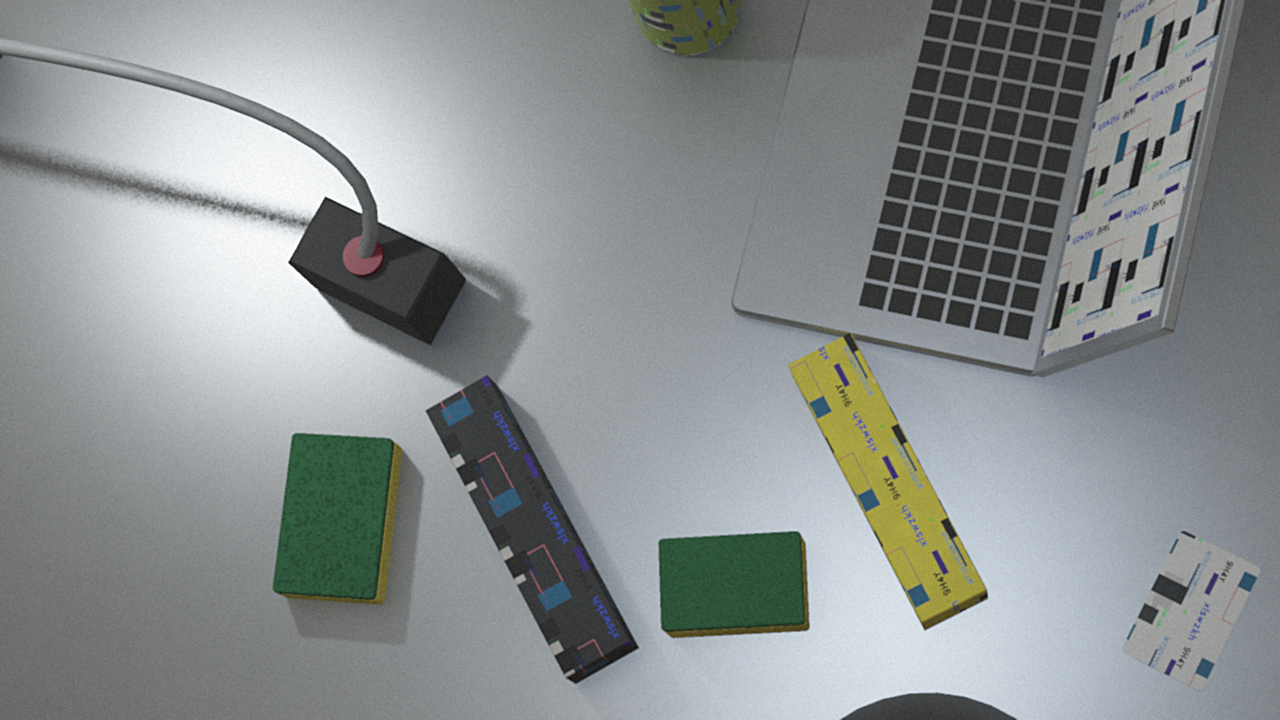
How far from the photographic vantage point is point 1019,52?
1550 millimetres

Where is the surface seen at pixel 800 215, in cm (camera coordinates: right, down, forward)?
(10.6, -9.5, 154.8)

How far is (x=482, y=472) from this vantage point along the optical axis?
1.515 meters

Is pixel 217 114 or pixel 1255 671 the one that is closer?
pixel 1255 671

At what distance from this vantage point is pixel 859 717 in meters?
1.460

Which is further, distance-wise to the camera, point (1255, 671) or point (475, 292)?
point (475, 292)

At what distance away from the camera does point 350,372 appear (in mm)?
1585

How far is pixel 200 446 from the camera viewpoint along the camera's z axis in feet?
5.214

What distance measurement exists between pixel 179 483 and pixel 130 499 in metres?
0.035

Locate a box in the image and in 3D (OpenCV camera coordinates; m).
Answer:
(888, 482), at (0.155, 0.076, 1.468)

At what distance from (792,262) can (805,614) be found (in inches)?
9.23

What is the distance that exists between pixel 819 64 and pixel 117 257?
0.502m

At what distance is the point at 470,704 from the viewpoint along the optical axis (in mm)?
1516

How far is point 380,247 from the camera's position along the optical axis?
1.527 metres

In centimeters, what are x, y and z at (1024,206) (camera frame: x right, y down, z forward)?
(24.9, -9.9, 152.4)

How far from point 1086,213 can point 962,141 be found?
10.3cm

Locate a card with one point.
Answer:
(1191, 610)

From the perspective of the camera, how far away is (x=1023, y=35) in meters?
1.552

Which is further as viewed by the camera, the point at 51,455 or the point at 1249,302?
the point at 51,455
